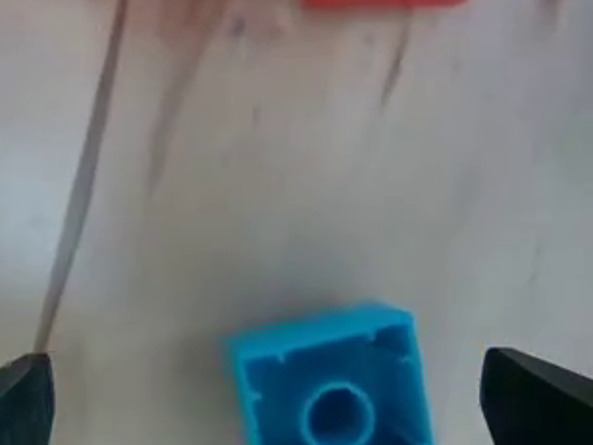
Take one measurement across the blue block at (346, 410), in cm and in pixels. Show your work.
Physical span ~ 3.2 cm
Opposite edges: (246, 431), (424, 395)
Span in pixels = sqrt((424 - 246)**2 + (431 - 395)**2) = 182 px
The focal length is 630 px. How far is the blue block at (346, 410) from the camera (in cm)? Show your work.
Depth = focal length * physical span / span in pixels = 630 * 3.2 / 182 = 11.1 cm
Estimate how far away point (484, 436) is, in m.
0.14
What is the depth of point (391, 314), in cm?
11.0
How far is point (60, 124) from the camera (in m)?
0.12
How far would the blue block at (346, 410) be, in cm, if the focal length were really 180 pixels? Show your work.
Depth = focal length * physical span / span in pixels = 180 * 3.2 / 182 = 3.2 cm
